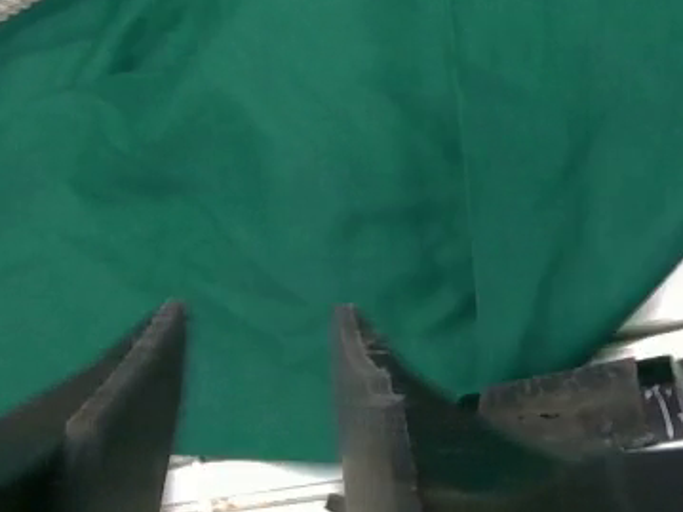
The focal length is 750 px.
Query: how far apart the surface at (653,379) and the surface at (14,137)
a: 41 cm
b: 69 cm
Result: a: 41 cm
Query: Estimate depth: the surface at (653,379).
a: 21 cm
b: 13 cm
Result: a: 21 cm
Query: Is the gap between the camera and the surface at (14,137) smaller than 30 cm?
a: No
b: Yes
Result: a: No
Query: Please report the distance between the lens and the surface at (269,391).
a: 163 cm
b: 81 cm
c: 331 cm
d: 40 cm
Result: d: 40 cm
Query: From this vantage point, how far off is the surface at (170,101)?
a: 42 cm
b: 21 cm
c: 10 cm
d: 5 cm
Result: a: 42 cm
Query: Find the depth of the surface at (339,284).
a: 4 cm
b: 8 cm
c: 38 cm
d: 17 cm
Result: c: 38 cm
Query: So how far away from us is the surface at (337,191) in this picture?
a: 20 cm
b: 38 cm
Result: b: 38 cm
